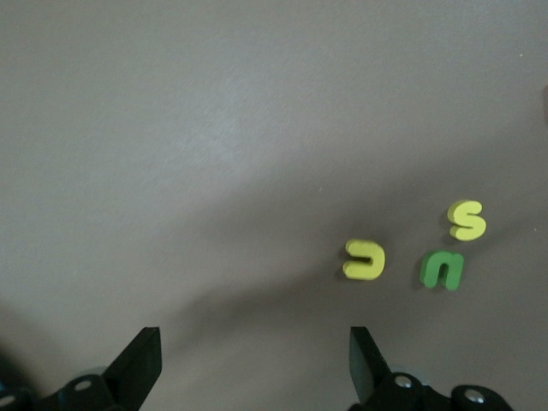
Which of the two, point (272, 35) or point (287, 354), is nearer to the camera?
point (272, 35)

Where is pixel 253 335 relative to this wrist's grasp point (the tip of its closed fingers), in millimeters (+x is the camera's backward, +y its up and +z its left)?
(-54, -21, 5)

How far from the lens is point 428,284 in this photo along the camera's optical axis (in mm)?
212

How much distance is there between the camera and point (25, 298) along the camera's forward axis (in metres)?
0.21

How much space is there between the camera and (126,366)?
11.7 cm

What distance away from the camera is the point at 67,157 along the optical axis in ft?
0.67

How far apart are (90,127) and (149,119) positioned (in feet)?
0.12

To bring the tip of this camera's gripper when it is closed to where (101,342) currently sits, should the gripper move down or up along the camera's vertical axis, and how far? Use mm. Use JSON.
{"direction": "down", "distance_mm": 26}

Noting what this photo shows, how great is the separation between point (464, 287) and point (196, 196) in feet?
0.61

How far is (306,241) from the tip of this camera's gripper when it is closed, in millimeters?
70

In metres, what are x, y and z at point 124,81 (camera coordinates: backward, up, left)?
(-0.198, 0.077, 0.091)

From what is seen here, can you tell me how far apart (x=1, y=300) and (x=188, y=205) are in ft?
0.45

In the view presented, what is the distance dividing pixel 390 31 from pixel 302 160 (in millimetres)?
94

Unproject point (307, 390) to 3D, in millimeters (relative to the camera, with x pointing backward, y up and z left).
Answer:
(-224, -123, -21)

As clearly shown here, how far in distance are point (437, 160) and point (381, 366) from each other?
0.14 metres

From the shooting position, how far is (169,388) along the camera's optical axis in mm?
222

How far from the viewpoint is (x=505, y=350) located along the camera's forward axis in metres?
0.23

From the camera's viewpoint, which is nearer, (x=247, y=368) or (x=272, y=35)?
(x=272, y=35)

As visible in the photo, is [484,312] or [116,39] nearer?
[116,39]

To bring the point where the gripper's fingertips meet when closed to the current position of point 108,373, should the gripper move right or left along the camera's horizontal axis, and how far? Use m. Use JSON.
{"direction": "left", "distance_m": 0.048}

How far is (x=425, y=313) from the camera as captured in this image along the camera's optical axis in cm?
22.0

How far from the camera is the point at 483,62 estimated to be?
0.665 ft

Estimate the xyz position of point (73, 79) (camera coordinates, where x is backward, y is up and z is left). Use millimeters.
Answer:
(-197, 78, 122)

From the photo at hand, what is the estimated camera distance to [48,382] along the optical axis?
0.718 ft
